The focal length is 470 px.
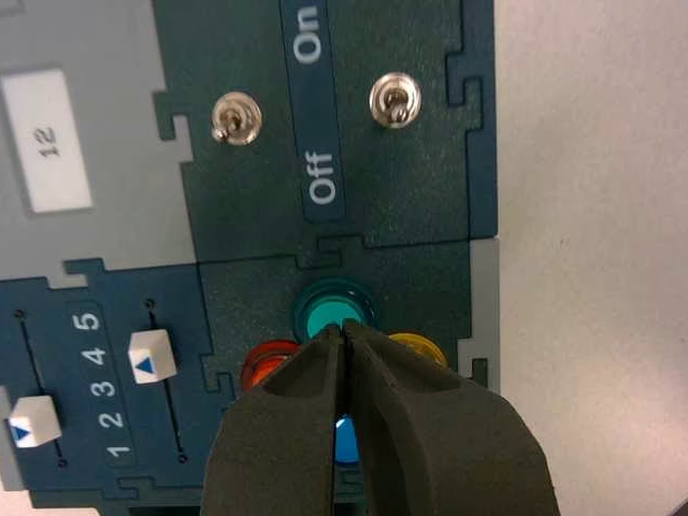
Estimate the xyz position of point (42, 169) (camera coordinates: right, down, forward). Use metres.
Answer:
(-0.112, -0.033, 0.165)

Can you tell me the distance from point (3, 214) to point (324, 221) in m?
0.12

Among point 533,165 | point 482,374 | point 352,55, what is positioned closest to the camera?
point 352,55

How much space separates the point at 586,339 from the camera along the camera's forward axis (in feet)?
0.89

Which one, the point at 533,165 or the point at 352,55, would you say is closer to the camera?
the point at 352,55

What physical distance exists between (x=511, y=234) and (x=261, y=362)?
154mm

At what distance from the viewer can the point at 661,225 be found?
0.26 m

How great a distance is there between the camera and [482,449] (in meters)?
0.07

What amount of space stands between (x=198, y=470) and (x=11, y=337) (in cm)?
9.6

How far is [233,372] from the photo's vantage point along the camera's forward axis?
0.18m

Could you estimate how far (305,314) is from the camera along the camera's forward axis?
0.17 m

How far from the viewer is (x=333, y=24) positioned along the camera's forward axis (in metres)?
0.15

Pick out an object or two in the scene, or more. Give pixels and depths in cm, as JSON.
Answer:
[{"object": "green button", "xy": [334, 307], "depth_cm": 16.7}]

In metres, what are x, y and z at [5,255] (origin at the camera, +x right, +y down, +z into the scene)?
(-0.133, -0.001, 0.173)

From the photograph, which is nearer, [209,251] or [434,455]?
[434,455]

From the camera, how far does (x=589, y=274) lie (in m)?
0.26

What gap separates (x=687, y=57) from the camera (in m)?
0.23

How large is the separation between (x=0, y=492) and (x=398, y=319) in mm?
327
